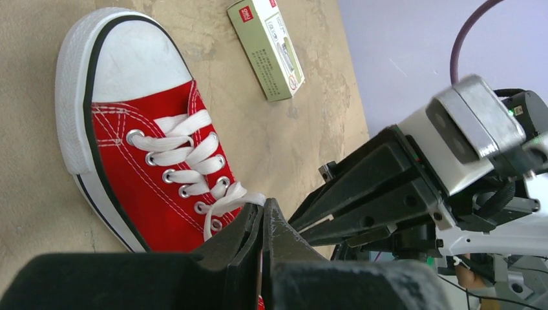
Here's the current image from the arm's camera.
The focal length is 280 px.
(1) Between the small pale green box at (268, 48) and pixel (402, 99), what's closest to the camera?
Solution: the small pale green box at (268, 48)
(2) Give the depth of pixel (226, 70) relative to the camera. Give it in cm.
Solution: about 28.0 cm
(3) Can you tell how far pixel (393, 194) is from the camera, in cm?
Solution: about 18.3 cm
